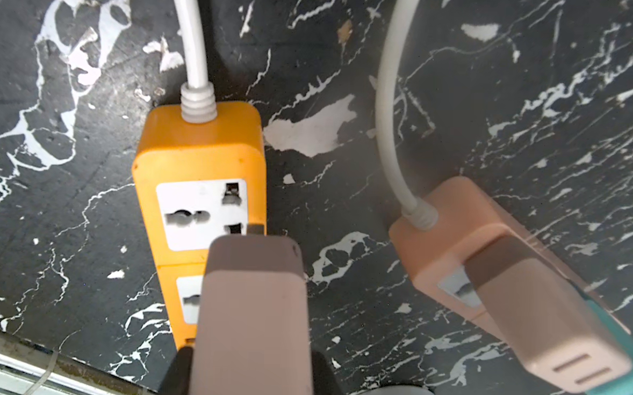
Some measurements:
Operator: How much larger is the depth of the brownish plug seen at (x=541, y=315) than that of the orange socket strip seen at (x=195, y=164) in centimeters?
Robot: around 3.4cm
Operator: Which has more distance from the camera: point (x=360, y=389) or the peach socket strip seen at (x=436, y=243)?
Robot: point (x=360, y=389)
Operator: Compute the norm of the vector from the peach socket strip seen at (x=436, y=243) to the pale pink plug seen at (x=251, y=327). (in centimeters)
Robot: around 11.9cm
